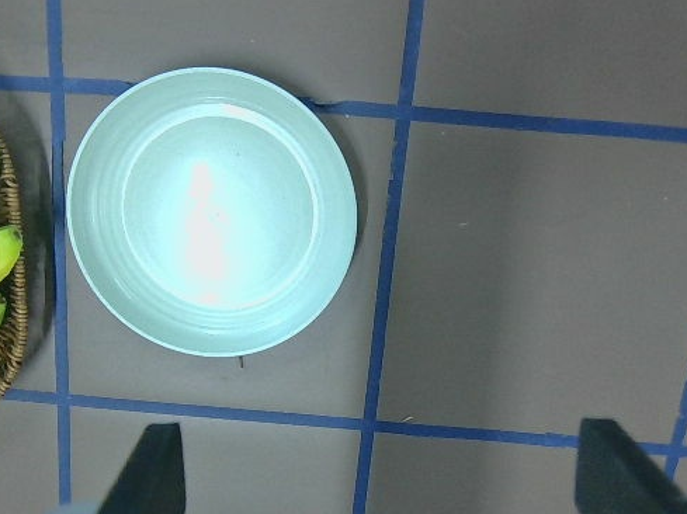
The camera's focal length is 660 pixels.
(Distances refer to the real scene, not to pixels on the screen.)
How far is point (180, 413) from point (489, 148)?
30.3 cm
please estimate depth for point (639, 346)
48.9 cm
Tell me the distance between the camera and point (45, 461).
51.4 cm
What's the distance between point (639, 346) and point (82, 306)?
41.4 cm
Report the point-to-point distance between point (45, 461) and point (451, 202).
37.5 cm
In this picture, how far from the camera is point (451, 202)?
46.4 cm
